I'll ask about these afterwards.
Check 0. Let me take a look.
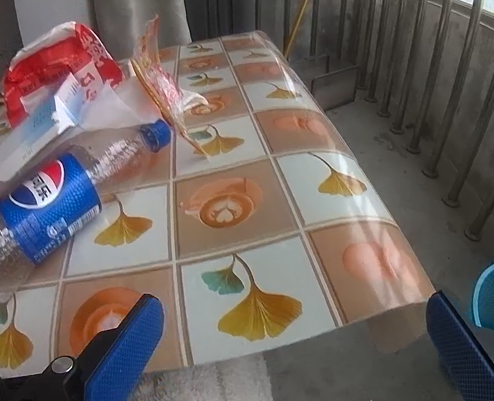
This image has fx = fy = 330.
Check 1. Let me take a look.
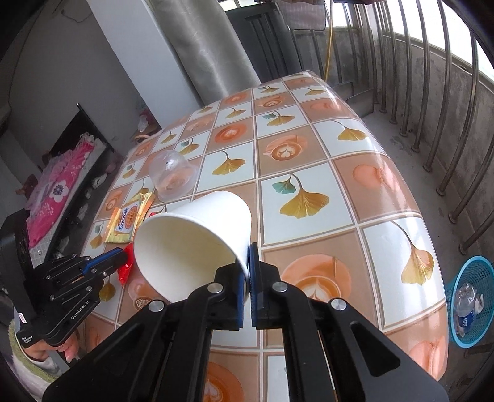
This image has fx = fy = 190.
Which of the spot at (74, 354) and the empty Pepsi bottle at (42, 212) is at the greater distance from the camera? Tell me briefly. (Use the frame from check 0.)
the empty Pepsi bottle at (42, 212)
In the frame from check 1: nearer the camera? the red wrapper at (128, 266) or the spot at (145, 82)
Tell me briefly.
The closer one is the red wrapper at (128, 266).
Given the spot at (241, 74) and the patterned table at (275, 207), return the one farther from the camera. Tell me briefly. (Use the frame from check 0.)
I'd go with the spot at (241, 74).
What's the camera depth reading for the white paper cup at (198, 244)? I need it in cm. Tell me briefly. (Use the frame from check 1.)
The depth is 14.3 cm.
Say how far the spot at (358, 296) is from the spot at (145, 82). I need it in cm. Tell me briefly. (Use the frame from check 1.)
Somewhere around 112.8 cm.
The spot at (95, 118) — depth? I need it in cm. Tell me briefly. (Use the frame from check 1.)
It's about 148.9 cm away.
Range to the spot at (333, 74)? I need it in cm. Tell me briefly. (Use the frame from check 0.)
The camera is 127.1 cm from the spot at (333, 74).
